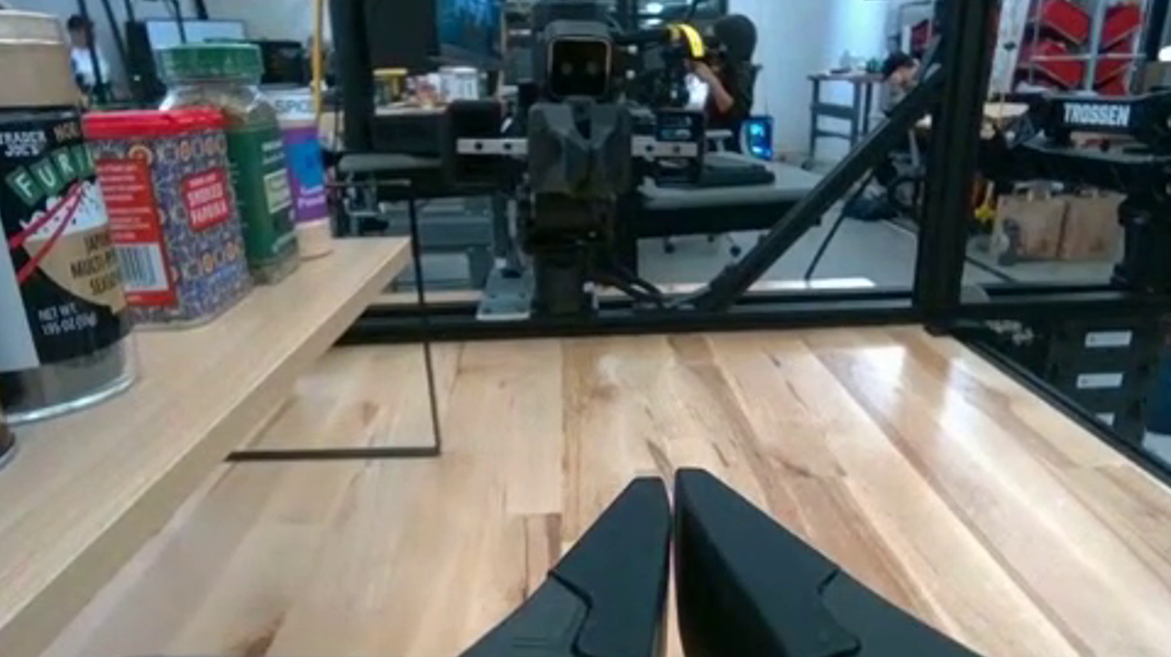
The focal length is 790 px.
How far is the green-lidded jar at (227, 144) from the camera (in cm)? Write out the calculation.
Physical span ≈ 11.1 cm
Edge pixels: (201, 44), (262, 280)
Span in the image = √((262 - 201)² + (280 - 44)²) = 244 px
Distance from the camera = focal length · physical span / span in the image = 790 · 11.1 / 244 = 35.9 cm
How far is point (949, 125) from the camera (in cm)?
70.9
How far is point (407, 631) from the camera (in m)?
0.375
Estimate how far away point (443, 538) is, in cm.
45.4
